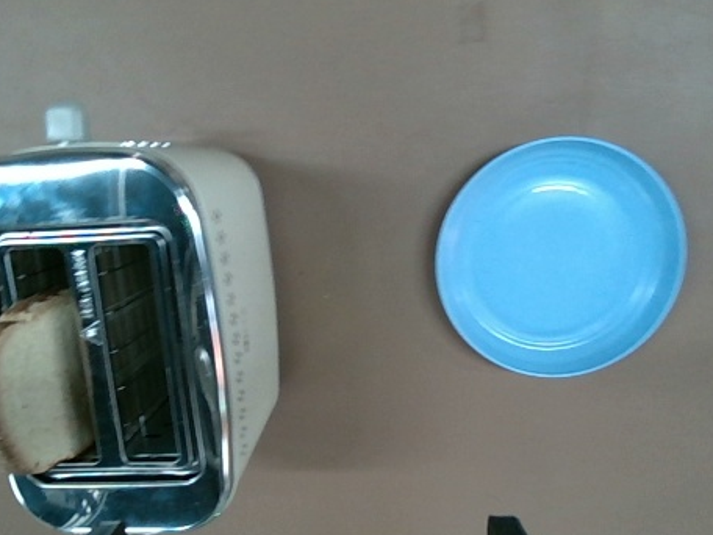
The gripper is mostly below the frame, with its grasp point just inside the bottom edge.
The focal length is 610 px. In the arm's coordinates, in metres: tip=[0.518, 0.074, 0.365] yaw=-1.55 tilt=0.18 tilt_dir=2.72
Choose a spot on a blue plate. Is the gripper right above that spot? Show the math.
Blue plate: at (562, 244)
Where the gripper would land: (371, 265)
Offset right in the picture ≈ 0.158 m
Offset up in the picture ≈ 0.017 m
Picture right, in the arm's axes = (cos(yaw), sin(yaw)) = (cos(-1.55), sin(-1.55)) = (0.021, -1.000)
Picture up, in the arm's axes = (-sin(yaw), cos(yaw)) = (1.000, 0.021)
Move = offset right * picture right + offset up * picture up = 0.158 * (0.021, -1.000) + 0.017 * (1.000, 0.021) = (0.020, -0.158) m
Goal = tip + move = (0.518, 0.074) + (0.020, -0.158) = (0.538, -0.084) m
Length of the move = sqrt(0.020^2 + (-0.158)^2) = 0.159 m
Lined up (within 0.02 m)? 0.159 >= 0.02, so no
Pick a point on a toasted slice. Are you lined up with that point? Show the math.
Toasted slice: at (21, 366)
Where the gripper would land: (371, 265)
Offset right in the picture ≈ -0.188 m
Offset up in the picture ≈ -0.014 m
Picture right, in the arm's axes = (cos(yaw), sin(yaw)) = (cos(-1.55), sin(-1.55)) = (0.021, -1.000)
Picture up, in the arm's axes = (-sin(yaw), cos(yaw)) = (1.000, 0.021)
Move = offset right * picture right + offset up * picture up = -0.188 * (0.021, -1.000) + (-0.014) * (1.000, 0.021) = (-0.018, 0.188) m
Goal = tip + move = (0.518, 0.074) + (-0.018, 0.188) = (0.500, 0.262) m
Length of the move = sqrt((-0.018)^2 + 0.188^2) = 0.189 m
Lined up (within 0.02 m)? 0.189 >= 0.02, so no
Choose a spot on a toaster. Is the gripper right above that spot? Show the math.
Toaster: at (149, 229)
Where the gripper would land: (371, 265)
Offset right in the picture ≈ -0.116 m
Offset up in the picture ≈ 0.058 m
Picture right, in the arm's axes = (cos(yaw), sin(yaw)) = (cos(-1.55), sin(-1.55)) = (0.021, -1.000)
Picture up, in the arm's axes = (-sin(yaw), cos(yaw)) = (1.000, 0.021)
Move = offset right * picture right + offset up * picture up = -0.116 * (0.021, -1.000) + 0.058 * (1.000, 0.021) = (0.056, 0.117) m
Goal = tip + move = (0.518, 0.074) + (0.056, 0.117) = (0.574, 0.191) m
Length of the move = sqrt(0.056^2 + 0.117^2) = 0.130 m
Lined up (within 0.02 m)? 0.130 >= 0.02, so no
